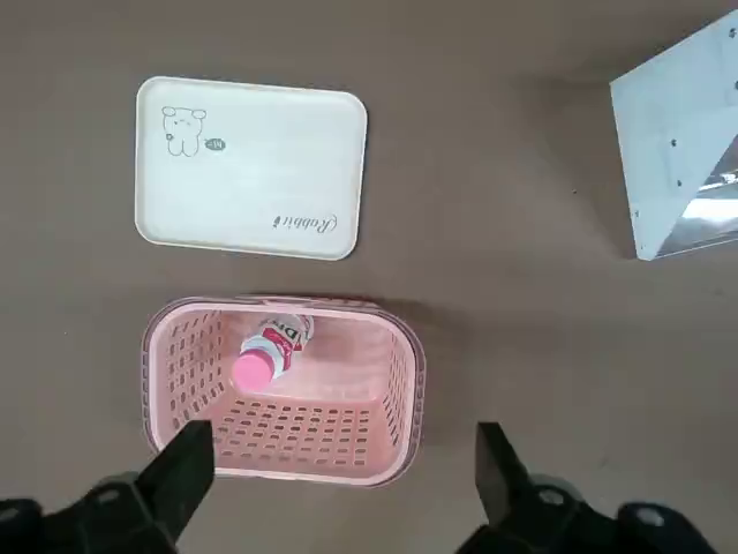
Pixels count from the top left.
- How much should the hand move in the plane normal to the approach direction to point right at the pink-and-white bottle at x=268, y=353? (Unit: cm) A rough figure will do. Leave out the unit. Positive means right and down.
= [-10, 6]
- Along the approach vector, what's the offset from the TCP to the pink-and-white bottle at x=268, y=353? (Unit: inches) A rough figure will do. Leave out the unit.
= 11
